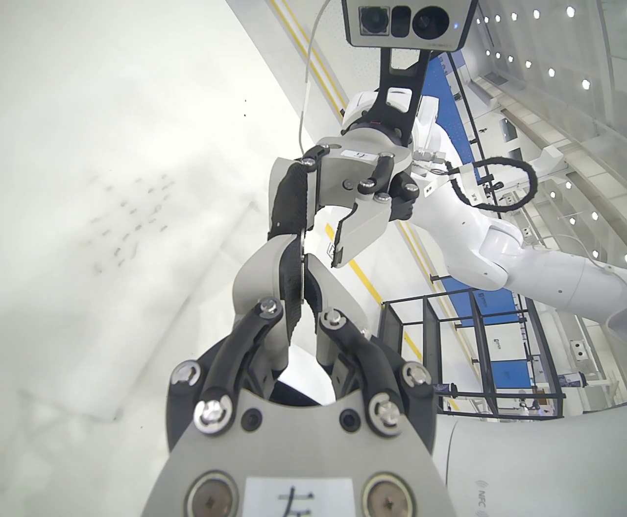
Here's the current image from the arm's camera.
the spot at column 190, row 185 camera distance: 0.9ft
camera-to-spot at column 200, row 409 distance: 0.2ft
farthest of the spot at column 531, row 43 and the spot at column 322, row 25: The spot at column 531, row 43
